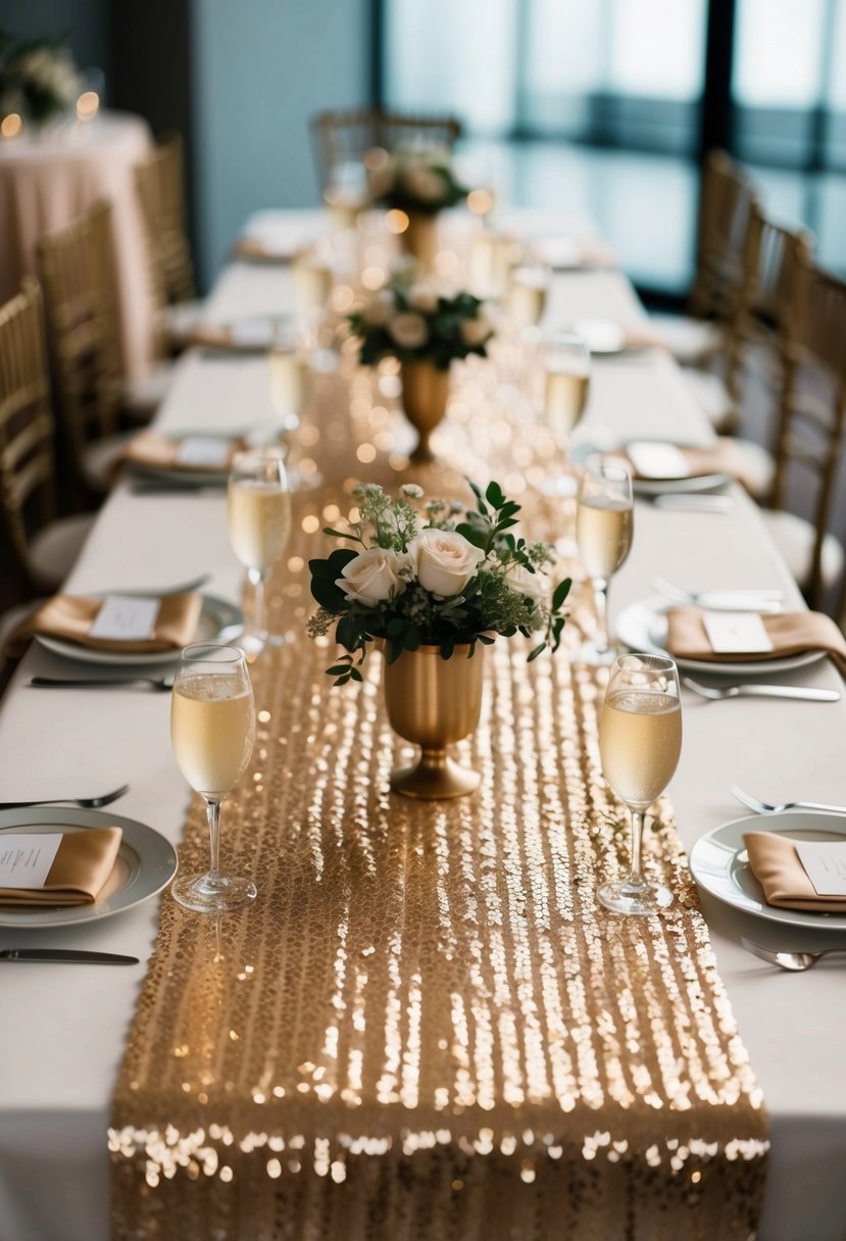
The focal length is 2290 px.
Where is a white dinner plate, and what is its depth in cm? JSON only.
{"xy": [654, 639], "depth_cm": 239.3}
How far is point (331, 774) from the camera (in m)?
2.143
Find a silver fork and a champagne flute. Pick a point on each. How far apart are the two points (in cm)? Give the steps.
Silver fork: at (760, 691), depth: about 229.6 cm
Champagne flute: at (212, 757), depth: about 189.6 cm
Offset across the image: about 51.4 cm
Depth offset = 229.6 - 189.6 = 40.0 cm
Distance = sqrt(offset across the image^2 + depth offset^2) = sqrt(51.4^2 + 40.0^2) = 65.1 cm
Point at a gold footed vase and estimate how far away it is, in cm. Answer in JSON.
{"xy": [435, 717], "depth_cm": 205.6}
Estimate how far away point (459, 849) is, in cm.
201.8
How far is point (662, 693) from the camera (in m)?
1.921
